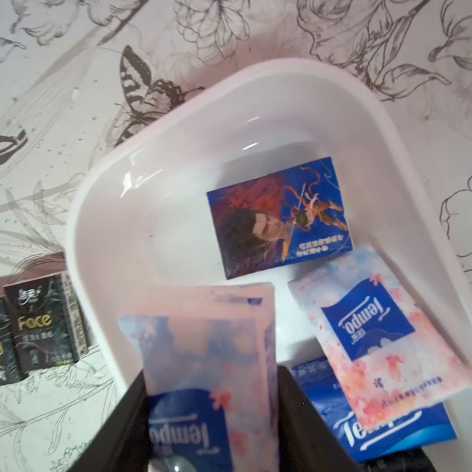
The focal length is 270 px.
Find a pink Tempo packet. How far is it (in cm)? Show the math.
Pixel: (397, 366)
Edges: (328, 361), (422, 312)
Span in the image = √((422 − 328)² + (361 − 312)²) = 106 px
True span ≈ 5.0 cm
Distance = focal length × true span ÷ span in the image = 270 × 5.0 ÷ 106 = 12.7 cm
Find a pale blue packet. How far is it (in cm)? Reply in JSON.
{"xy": [200, 333], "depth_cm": 6.8}
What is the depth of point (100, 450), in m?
0.061
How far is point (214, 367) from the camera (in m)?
0.068
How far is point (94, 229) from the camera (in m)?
0.150
